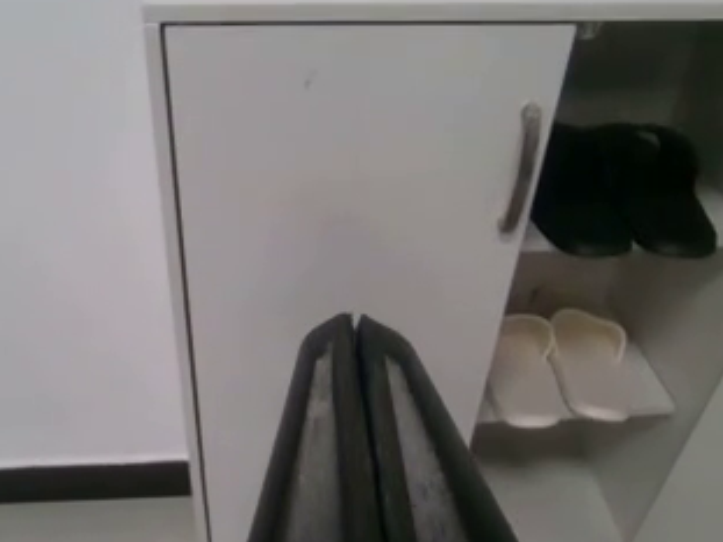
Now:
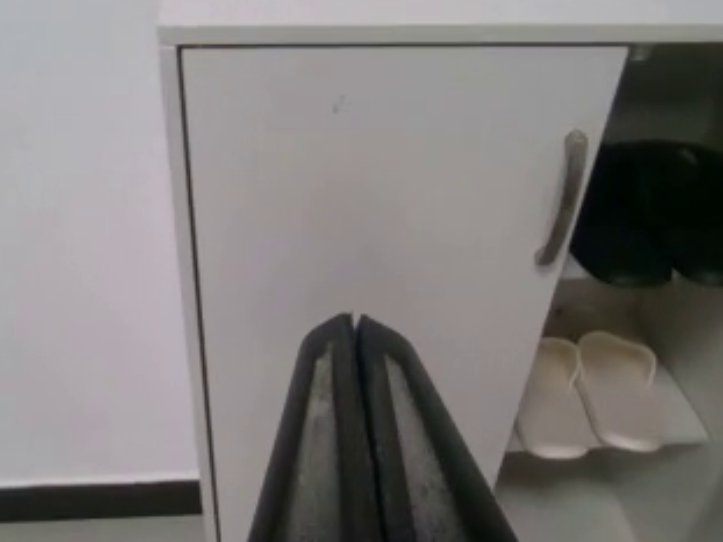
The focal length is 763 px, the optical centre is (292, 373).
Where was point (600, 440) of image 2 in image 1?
[572, 411]
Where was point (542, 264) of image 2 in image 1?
[504, 231]
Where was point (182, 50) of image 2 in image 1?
[165, 27]
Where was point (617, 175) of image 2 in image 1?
[582, 156]
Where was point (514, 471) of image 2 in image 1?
[489, 441]
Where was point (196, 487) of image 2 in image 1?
[184, 468]
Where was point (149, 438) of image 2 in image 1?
[142, 419]
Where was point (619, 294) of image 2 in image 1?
[589, 272]
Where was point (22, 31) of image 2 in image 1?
[17, 21]
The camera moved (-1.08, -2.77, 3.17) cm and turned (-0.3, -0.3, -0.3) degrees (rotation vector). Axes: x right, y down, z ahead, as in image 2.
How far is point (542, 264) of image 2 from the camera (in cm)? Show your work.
Match in image 1: (504, 231)
Lens distortion: small
With the camera's turn undone = (504, 231) rotated by (0.3, 0.3, 0.3) degrees = (509, 228)
Parallax in y = 228 - 264 = -36 px
Pixels from centre = 228 - 373 = -145 px
Depth = (focal length * move down - pixels from centre * move ahead) / parallax = (763 * (-2.77) - (-145) * 3.17) / (-36) = (-2113.51 - (-459.65)) / (-36) = -1653.86 / (-36) = 45.9 cm
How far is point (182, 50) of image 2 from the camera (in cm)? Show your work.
Match in image 1: (165, 27)
Lens distortion: small
With the camera's turn undone = (165, 27) rotated by (0.3, 0.3, 0.3) degrees = (171, 22)
Parallax in y = 22 - 50 = -28 px
Pixels from centre = 22 - 373 = -351 px
Depth = (focal length * move down - pixels from centre * move ahead) / parallax = (763 * (-2.77) - (-351) * 3.17) / (-28) = (-2113.51 - (-1112.67)) / (-28) = -1000.84 / (-28) = 35.7 cm
